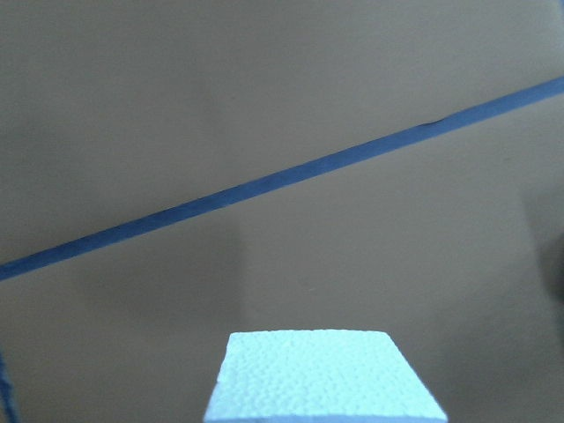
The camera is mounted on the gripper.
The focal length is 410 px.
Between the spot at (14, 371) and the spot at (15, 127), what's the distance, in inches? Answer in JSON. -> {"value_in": 6.1}
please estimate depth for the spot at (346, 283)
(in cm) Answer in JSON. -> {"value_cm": 25.7}
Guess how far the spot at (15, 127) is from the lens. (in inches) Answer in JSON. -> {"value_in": 9.9}
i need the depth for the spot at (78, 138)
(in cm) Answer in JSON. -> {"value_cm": 25.2}
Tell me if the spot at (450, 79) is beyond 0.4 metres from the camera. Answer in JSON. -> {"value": false}
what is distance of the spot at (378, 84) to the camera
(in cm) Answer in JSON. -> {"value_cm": 25.0}
